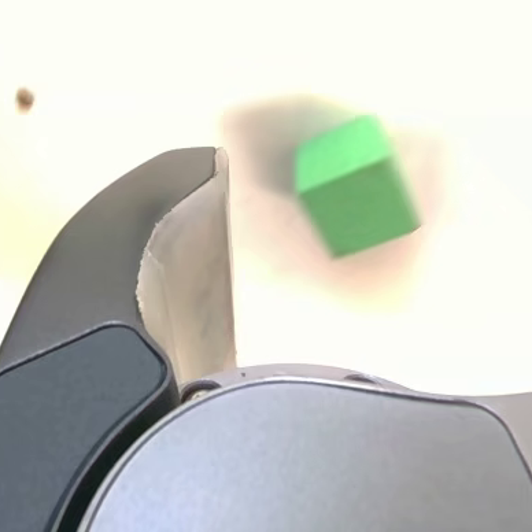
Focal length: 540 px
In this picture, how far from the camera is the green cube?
It's roughly 22 cm from the lens.

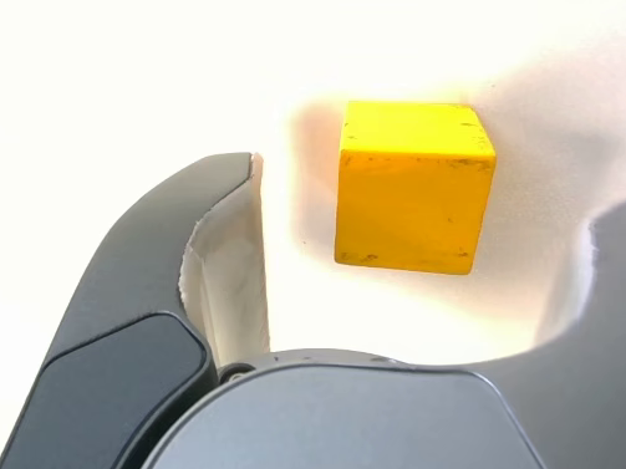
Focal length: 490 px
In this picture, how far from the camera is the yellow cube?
It's roughly 12 cm from the lens.

